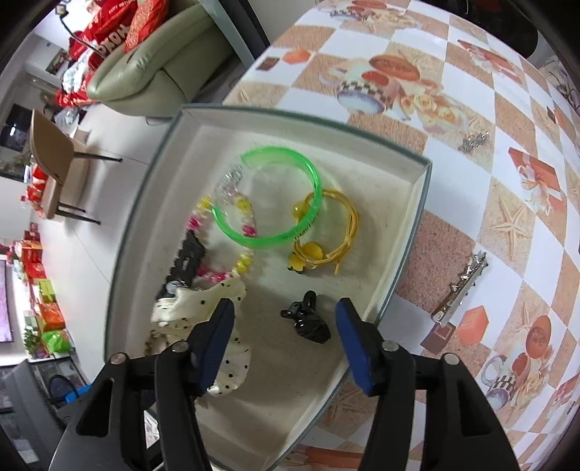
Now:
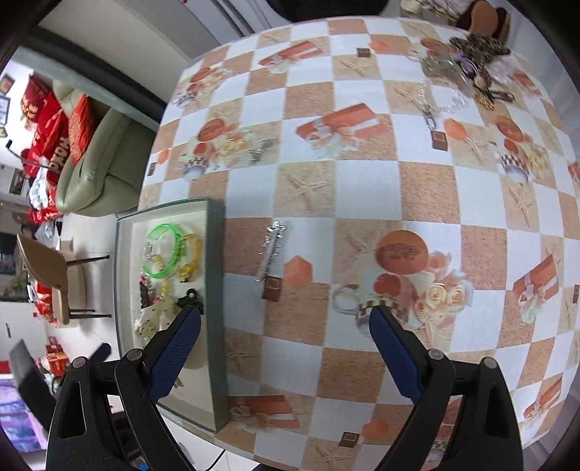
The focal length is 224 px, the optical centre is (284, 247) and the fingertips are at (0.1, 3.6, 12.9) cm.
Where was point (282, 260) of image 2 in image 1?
[467, 304]
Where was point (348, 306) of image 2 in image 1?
[490, 377]
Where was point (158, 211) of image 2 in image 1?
[283, 124]
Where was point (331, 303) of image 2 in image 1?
[482, 370]
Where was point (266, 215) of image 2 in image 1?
[471, 235]
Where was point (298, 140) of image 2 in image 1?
[510, 162]
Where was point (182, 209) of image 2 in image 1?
[340, 145]
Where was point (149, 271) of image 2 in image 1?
[221, 220]
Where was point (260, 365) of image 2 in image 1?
[364, 422]
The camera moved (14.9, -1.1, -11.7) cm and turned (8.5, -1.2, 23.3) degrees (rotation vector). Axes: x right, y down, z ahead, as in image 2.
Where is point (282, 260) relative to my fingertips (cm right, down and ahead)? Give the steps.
Same point in image 1: (467, 304)
Lens distortion: too large to triangulate
Depth ≈ 23.0 cm
Right of the camera = (x − centre x) × depth / focal length = (282 − 284) × 23.0 / 224 = -0.2 cm
Down from the camera = (y − centre y) × depth / focal length = (260 − 247) × 23.0 / 224 = 1.3 cm
Offset = (right, down, depth) − fingertips = (-0.2, 1.3, 23.0) − (0.1, 3.6, 12.9) = (-0.3, -2.3, 10.1) cm
If I closed now, would that point be between the fingertips? no
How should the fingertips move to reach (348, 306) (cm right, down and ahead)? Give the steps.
Same point in image 1: (490, 377)
Lens distortion: too large to triangulate
Depth ≈ 20.3 cm
Right of the camera ≈ 6.1 cm
Down from the camera ≈ 5.7 cm
Offset = (right, down, depth) − fingertips = (6.1, 5.7, 20.3) − (0.1, 3.6, 12.9) = (6.0, 2.1, 7.4) cm
If I closed now, would that point be between the fingertips? no
